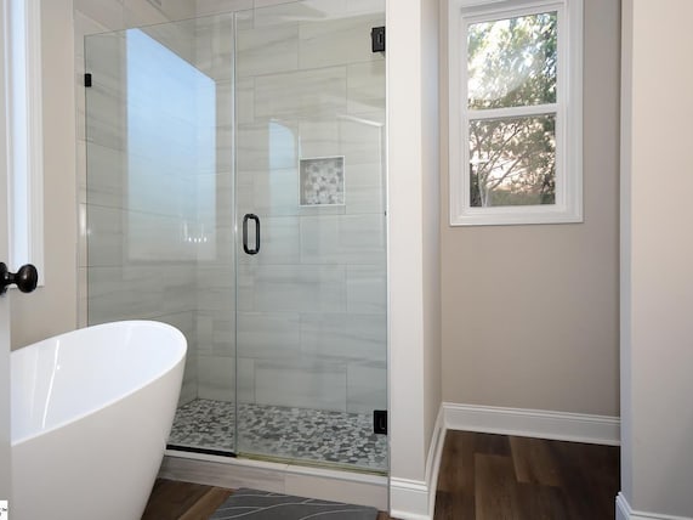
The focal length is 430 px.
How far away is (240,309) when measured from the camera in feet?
8.37

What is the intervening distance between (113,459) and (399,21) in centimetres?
167

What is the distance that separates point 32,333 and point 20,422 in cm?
55

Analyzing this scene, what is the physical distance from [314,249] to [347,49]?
1.09 meters

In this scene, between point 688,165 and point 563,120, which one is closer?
point 688,165

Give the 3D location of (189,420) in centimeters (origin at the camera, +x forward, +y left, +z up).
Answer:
(230, 84, -87)

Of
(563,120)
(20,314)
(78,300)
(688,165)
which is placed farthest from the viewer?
(563,120)

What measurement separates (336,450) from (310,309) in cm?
82

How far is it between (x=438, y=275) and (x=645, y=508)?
1.34 meters

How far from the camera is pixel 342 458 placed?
1.92 m

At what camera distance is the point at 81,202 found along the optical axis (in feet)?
6.70

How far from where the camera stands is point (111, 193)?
221 centimetres

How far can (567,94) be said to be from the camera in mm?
2398

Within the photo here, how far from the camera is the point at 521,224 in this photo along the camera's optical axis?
8.09 ft

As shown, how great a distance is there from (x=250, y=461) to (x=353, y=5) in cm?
224

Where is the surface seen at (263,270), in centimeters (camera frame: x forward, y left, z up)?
(252, 49, -6)

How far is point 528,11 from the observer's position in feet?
8.12

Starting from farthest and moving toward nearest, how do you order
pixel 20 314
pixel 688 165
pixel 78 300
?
pixel 78 300 → pixel 20 314 → pixel 688 165

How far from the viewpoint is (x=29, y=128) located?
1.72 metres

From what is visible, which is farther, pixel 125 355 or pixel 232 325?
pixel 232 325

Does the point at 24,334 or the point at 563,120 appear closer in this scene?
the point at 24,334

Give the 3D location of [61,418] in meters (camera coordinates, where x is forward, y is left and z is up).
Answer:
(1.41, 0.95, -0.52)

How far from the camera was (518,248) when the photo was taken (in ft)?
8.14
